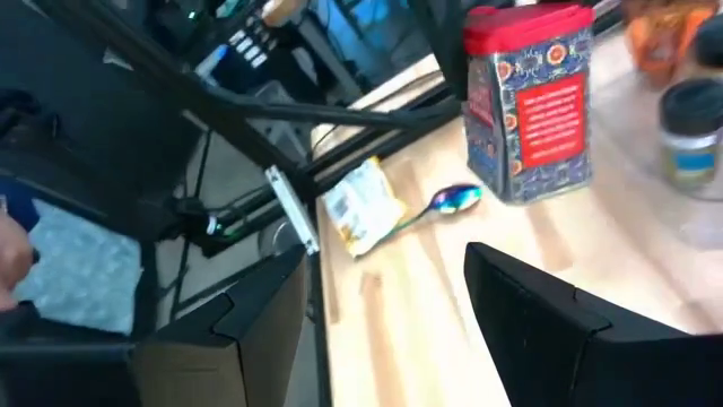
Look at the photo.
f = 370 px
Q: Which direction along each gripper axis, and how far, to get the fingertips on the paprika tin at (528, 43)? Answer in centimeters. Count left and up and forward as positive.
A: (-5.6, +6.3, +6.3)
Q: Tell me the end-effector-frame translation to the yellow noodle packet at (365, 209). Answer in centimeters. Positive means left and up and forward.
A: (+0.3, -14.2, +39.5)
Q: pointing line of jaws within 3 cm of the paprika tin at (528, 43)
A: no
